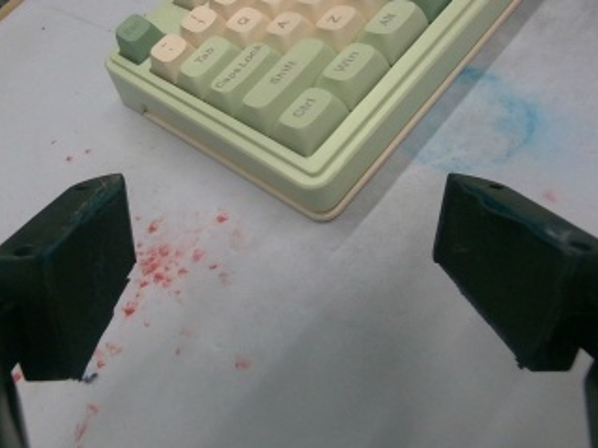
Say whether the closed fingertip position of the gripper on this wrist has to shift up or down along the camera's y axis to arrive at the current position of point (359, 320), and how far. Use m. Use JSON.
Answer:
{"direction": "down", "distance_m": 0.034}

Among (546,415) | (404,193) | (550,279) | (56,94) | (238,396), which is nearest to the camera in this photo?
(550,279)

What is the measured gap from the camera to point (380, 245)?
0.138 m

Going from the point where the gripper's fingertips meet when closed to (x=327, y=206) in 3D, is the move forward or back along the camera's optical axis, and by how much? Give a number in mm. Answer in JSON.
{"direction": "forward", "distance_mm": 33}

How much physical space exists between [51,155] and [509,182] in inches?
8.72

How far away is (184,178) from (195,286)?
0.054m

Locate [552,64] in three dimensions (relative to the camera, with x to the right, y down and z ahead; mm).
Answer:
(91, -58, 154)

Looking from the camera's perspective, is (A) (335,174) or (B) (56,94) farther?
(B) (56,94)

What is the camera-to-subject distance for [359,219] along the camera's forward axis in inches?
5.68

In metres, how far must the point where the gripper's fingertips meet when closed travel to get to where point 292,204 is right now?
0.043

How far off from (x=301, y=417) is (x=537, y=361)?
0.066 meters

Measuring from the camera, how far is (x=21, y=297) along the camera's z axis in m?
0.065

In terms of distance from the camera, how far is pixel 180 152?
187 millimetres

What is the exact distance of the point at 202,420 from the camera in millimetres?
124

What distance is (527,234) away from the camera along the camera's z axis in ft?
0.258

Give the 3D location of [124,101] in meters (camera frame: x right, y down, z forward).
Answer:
(-0.096, -0.067, 0.214)

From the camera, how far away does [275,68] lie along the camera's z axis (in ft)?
0.494

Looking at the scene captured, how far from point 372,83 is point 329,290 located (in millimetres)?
73

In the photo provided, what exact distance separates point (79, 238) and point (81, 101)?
0.198 m

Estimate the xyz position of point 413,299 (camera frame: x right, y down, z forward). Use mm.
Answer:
(34, 23, 126)

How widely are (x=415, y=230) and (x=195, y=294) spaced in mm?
81

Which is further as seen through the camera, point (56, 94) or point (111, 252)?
point (56, 94)

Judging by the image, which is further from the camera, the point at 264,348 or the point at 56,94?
the point at 56,94

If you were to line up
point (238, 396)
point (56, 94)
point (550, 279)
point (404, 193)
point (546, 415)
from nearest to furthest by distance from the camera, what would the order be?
point (550, 279) → point (546, 415) → point (238, 396) → point (404, 193) → point (56, 94)

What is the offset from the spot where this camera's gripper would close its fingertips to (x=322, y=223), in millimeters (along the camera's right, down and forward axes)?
(13, 4, 40)

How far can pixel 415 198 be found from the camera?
14.3 centimetres

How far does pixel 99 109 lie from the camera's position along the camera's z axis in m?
0.223
